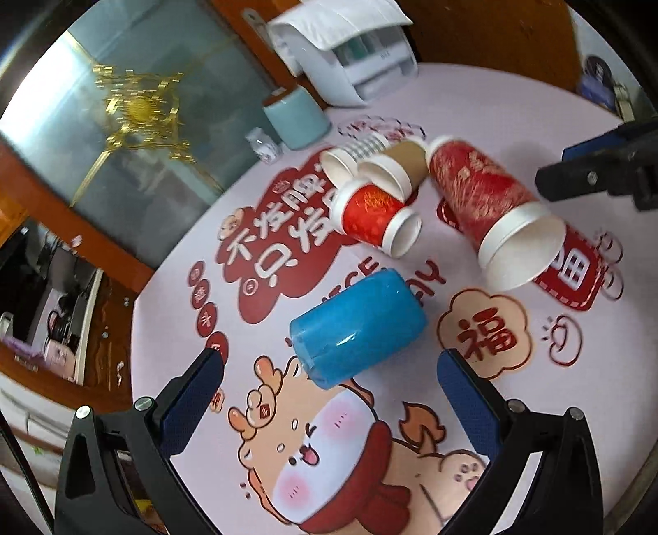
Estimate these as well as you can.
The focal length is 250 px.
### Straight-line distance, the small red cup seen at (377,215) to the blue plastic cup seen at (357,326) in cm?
11.2

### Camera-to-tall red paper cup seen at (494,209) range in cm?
15.6

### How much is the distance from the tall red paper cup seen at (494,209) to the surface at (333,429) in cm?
23.5

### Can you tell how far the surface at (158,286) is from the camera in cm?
54.4

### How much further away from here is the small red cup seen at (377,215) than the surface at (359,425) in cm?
3.5

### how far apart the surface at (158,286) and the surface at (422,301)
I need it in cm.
61.1

